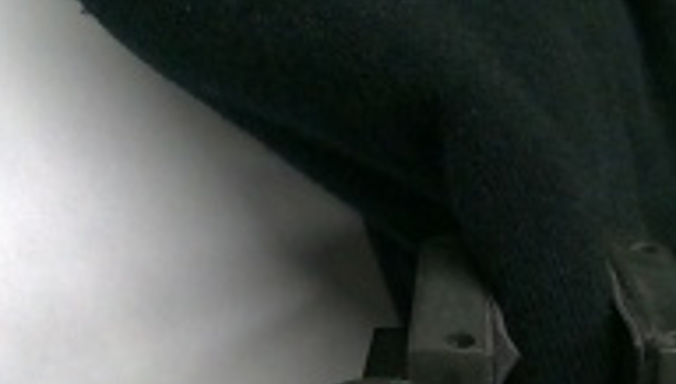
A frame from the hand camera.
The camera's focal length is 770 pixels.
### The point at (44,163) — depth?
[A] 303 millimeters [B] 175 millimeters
B

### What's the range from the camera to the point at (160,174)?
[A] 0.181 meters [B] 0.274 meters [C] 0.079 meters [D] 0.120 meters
A

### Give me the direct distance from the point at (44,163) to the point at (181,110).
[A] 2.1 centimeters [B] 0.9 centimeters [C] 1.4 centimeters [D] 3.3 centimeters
D

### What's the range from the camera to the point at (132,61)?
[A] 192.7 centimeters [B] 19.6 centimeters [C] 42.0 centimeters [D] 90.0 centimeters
B

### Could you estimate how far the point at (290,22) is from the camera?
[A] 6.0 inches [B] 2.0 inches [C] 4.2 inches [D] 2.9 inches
C

